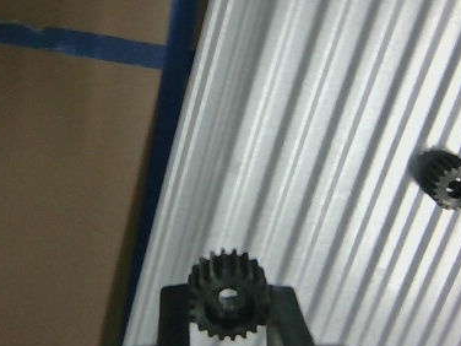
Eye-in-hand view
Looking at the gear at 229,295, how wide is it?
approx. 2.1 cm
